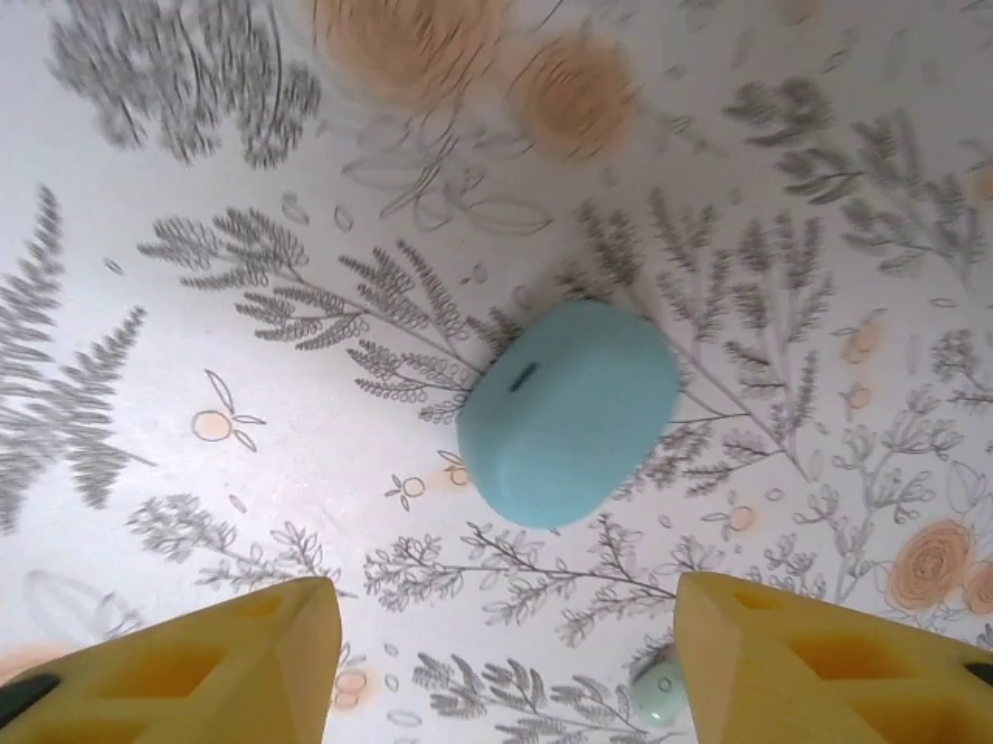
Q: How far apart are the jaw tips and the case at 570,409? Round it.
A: Looks like 6 centimeters.
